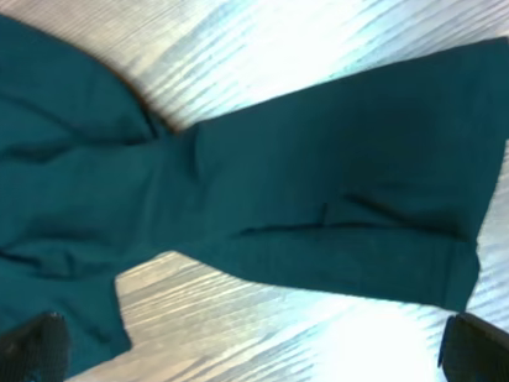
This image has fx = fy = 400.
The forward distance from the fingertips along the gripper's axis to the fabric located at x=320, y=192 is 24 cm.
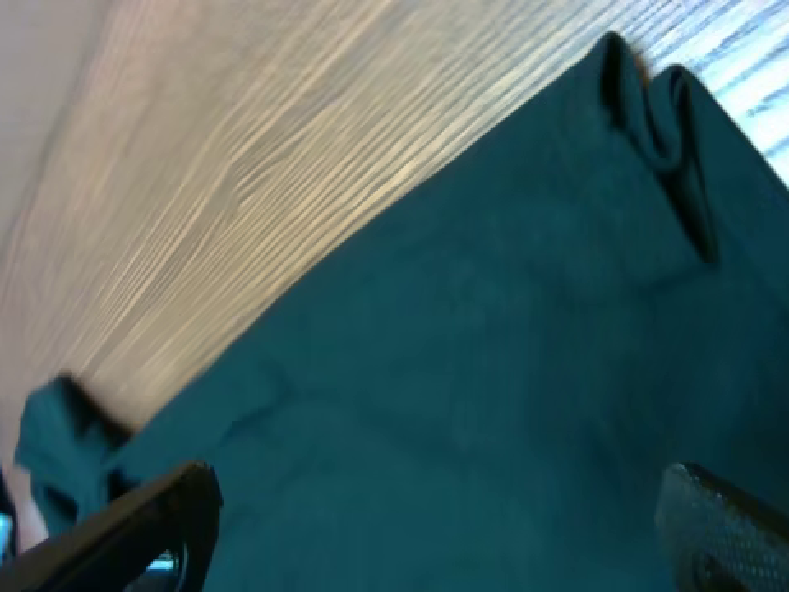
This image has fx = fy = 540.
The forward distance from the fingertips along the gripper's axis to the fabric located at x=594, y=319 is 8 cm.
